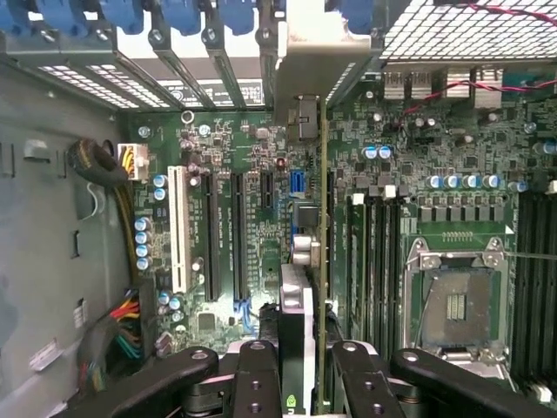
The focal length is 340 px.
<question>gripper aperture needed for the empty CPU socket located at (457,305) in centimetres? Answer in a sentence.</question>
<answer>The width of the empty CPU socket located at (457,305) is 7.6 centimeters.</answer>
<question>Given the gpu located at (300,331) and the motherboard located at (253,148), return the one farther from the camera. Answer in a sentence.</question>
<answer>Of the gpu located at (300,331) and the motherboard located at (253,148), the more remote from the camera is the motherboard.</answer>
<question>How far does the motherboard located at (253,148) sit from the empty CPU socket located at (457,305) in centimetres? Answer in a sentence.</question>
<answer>distance from the empty CPU socket located at (457,305) to the motherboard located at (253,148) is roughly 18.6 centimeters</answer>
